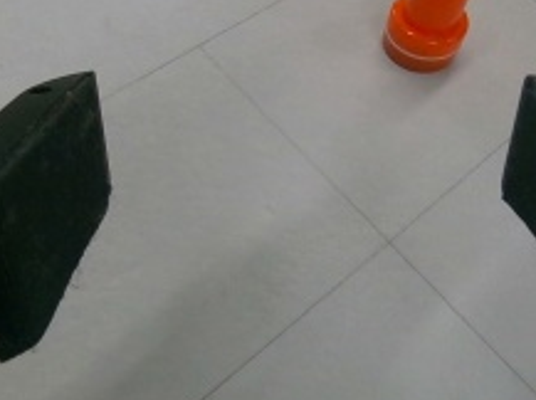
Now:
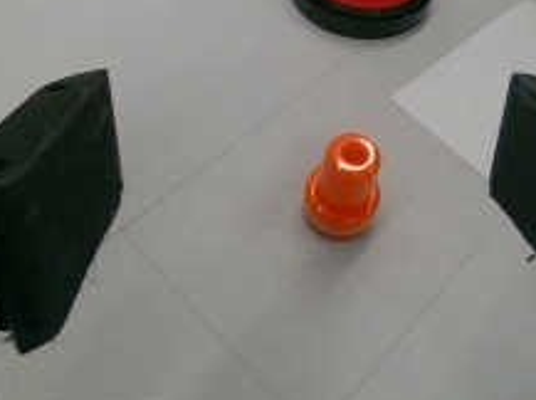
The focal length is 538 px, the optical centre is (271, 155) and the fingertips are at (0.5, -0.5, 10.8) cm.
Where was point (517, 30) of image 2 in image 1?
out of view
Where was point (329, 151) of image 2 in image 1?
out of view
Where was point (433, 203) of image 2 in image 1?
[520, 48]
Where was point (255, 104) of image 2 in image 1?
out of view
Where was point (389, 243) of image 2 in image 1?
[470, 81]
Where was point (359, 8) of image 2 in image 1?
out of view
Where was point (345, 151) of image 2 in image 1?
out of view
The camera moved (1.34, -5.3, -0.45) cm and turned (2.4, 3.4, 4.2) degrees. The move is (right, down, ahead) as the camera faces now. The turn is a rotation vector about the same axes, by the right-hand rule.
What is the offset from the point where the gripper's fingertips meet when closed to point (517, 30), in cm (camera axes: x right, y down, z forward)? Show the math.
Match in image 1: out of view, so can't triangulate
Depth by eye ~ 25.1 cm
Right of the camera = (x - centre x) * depth / focal length = (517 - 271) * 25.1 / 538 = 11.5 cm
Down from the camera = (y - centre y) * depth / focal length = (30 - 155) * 25.1 / 538 = -5.8 cm
From the fingertips = (right, down, depth) - fingertips = (11.5, -5.8, 25.1) - (0.5, -0.5, 10.8) = (11.0, -5.3, 14.3) cm
Between the fingers? no
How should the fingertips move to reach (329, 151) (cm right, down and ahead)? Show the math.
Match in image 1: out of view, so can't triangulate
Depth by eye ~ 16.7 cm
Right of the camera = (x - centre x) * depth / focal length = (329 - 271) * 16.7 / 538 = 1.8 cm
Down from the camera = (y - centre y) * depth / focal length = (151 - 155) * 16.7 / 538 = -0.1 cm
From the fingertips = (right, down, depth) - fingertips = (1.8, -0.1, 16.7) - (0.5, -0.5, 10.8) = (1.3, 0.4, 5.9) cm
Between the fingers? no
